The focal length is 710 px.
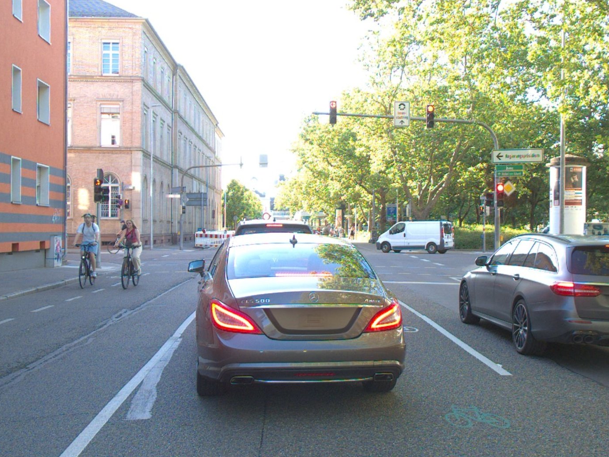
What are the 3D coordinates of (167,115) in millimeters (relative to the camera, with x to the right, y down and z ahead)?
(-10379, -8169, 53788)

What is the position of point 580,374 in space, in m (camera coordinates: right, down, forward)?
(2.99, 1.50, 7.72)

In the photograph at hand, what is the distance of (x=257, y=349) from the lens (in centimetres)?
556

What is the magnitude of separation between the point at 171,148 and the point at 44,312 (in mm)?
43790

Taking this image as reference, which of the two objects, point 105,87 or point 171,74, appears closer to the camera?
point 105,87

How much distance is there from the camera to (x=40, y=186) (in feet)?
83.2

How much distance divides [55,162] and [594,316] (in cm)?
2207

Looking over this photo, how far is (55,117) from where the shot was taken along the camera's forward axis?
85.0 feet

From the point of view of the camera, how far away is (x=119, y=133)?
1742 inches

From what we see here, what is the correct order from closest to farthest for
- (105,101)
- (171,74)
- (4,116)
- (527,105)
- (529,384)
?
(529,384) < (4,116) < (105,101) < (527,105) < (171,74)

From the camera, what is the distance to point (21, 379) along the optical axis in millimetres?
7403

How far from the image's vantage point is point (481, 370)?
308 inches

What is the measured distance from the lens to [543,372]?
25.4 feet

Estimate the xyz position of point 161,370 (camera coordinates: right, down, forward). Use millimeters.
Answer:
(-1542, 1456, 7690)

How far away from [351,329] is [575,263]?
3.64m

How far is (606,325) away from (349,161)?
59.5 m

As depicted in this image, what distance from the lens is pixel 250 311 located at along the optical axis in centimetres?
569

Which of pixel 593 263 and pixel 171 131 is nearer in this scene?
pixel 593 263

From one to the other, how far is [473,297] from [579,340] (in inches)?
158

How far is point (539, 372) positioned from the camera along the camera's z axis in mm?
7713

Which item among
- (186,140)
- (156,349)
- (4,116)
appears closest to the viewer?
(156,349)

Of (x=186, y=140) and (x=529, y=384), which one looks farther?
(x=186, y=140)

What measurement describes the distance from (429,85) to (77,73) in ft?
78.6
